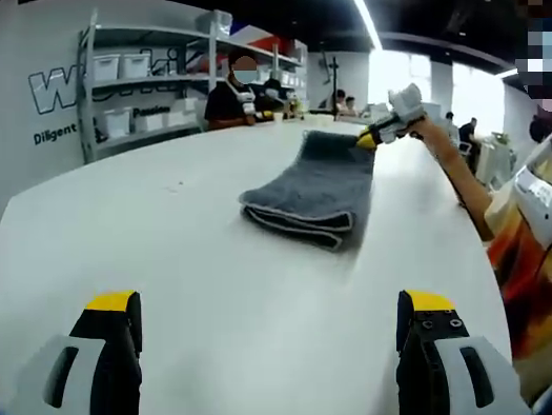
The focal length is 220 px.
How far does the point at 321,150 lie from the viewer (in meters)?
0.519

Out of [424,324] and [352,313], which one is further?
[352,313]

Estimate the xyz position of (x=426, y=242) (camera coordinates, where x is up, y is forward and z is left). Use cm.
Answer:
(-5.4, 27.1, -22.1)

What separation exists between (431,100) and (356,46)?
251.4 centimetres

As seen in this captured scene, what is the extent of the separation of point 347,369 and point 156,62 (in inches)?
127.69

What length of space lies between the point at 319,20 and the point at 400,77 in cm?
265.9

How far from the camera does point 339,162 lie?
495 millimetres

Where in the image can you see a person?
(548, 308)

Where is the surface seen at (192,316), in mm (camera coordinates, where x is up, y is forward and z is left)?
(-99, 174, 73)

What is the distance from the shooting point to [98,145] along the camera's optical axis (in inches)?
56.61

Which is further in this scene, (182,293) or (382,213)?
(382,213)

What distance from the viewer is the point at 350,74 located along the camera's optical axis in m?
5.256

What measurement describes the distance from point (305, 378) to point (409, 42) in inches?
259.19

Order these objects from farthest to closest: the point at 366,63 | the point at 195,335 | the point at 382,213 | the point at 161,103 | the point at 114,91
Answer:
the point at 366,63 > the point at 161,103 > the point at 114,91 > the point at 382,213 > the point at 195,335

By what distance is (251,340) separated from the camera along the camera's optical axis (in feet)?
0.517

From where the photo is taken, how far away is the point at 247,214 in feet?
1.138

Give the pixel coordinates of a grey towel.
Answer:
[308,192]

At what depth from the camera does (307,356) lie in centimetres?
14.4

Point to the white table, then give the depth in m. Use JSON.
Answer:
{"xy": [138, 250], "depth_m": 0.250}

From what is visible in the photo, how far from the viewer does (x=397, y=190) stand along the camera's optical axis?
449 mm
